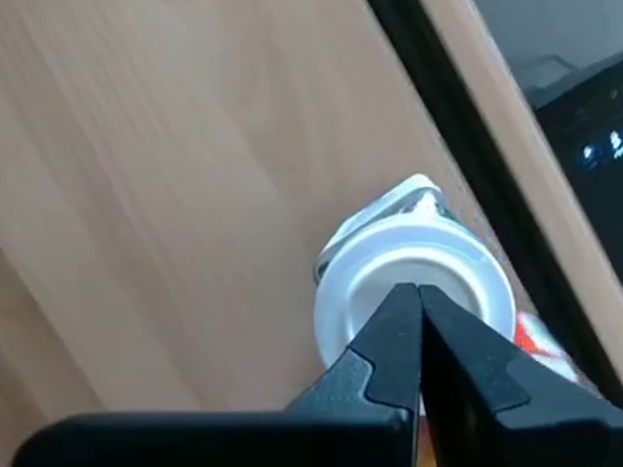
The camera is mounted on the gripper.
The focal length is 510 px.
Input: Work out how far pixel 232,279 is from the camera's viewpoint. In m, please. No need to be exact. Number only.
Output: 0.23
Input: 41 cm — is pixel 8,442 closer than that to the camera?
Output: Yes
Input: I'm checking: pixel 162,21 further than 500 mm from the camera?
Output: No
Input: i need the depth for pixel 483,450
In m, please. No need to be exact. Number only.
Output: 0.06
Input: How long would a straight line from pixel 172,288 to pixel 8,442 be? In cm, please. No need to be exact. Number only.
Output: 17
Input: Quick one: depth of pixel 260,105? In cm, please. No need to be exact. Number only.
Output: 21
